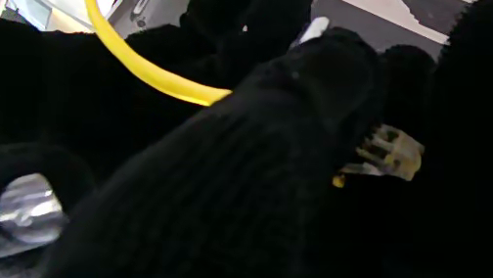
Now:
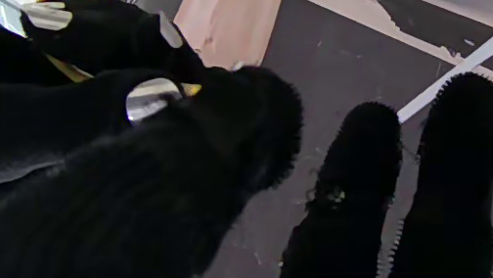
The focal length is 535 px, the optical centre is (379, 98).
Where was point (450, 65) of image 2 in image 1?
hidden
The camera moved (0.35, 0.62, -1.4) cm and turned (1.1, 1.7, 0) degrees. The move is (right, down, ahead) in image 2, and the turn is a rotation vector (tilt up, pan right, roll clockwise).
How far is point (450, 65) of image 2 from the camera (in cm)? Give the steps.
Match in image 1: hidden, so can't triangulate
Estimated depth ≈ 68.6 cm
